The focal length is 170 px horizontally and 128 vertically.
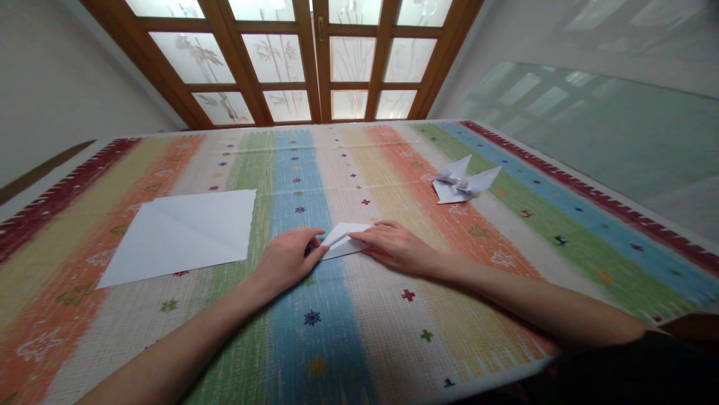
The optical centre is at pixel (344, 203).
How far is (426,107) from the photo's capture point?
6.170 feet

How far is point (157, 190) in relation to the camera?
1.358 ft

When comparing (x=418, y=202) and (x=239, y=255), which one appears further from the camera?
(x=418, y=202)

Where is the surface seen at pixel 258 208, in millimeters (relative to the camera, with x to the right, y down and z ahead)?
(-186, 14, 377)

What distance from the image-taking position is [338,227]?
1.144 feet

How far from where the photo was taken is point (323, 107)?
6.023ft

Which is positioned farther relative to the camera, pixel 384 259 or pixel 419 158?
pixel 419 158

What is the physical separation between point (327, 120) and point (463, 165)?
2.022 m

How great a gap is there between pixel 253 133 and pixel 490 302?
2.739 feet

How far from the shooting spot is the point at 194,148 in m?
0.542

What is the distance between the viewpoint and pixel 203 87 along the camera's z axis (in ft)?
4.840

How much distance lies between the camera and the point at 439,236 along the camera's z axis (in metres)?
0.344

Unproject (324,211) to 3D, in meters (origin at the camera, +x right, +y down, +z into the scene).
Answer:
(-0.042, 0.023, 0.376)

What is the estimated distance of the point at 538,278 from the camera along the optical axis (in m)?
0.299

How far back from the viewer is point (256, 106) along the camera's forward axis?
5.617 feet

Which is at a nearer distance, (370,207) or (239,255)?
(239,255)

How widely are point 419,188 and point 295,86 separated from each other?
75.33 inches

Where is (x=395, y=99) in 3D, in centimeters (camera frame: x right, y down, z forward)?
(53.8, -143.7, 182.2)

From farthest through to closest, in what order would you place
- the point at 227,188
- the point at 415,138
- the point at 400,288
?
1. the point at 415,138
2. the point at 227,188
3. the point at 400,288

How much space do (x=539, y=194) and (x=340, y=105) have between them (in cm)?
200.0

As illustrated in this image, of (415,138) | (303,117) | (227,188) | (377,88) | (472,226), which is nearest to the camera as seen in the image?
(472,226)

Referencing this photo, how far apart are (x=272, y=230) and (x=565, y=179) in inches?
31.38

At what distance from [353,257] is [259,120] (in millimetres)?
2253
